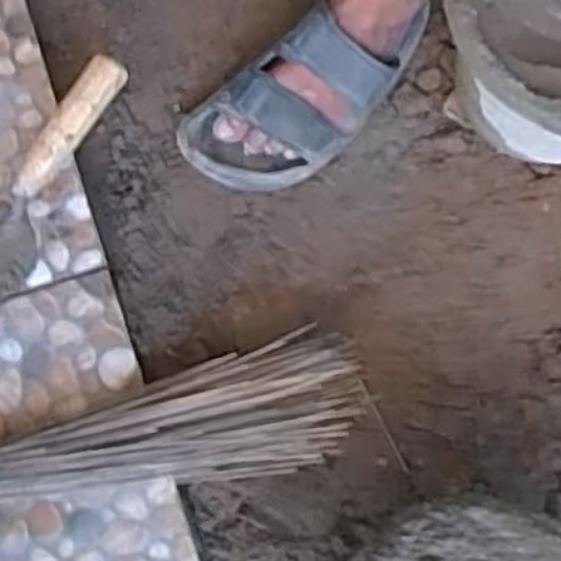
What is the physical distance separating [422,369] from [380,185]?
0.547ft

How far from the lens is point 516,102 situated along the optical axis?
685 mm

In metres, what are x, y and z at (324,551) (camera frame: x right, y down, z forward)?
(0.034, 0.212, 0.723)

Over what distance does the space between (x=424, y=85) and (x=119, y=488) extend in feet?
1.47

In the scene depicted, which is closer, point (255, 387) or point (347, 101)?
point (255, 387)

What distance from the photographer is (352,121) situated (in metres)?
0.80

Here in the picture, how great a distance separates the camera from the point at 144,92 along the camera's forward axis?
831 mm

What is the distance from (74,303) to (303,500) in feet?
0.81

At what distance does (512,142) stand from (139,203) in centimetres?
32.1

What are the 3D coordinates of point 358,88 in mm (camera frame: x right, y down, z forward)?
(65, -162, 786)

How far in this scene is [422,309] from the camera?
31.42 inches

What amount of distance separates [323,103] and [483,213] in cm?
17.1

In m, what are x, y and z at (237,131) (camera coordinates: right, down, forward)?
(-0.038, -0.130, 0.802)

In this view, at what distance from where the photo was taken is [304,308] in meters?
0.78

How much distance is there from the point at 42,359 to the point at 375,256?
11.62 inches

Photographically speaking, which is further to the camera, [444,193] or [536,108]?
[444,193]

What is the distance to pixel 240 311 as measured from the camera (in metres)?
0.78

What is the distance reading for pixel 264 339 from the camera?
775 millimetres

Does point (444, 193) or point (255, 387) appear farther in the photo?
point (444, 193)

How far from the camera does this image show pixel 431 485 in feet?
2.46

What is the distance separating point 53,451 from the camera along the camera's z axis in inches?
26.44
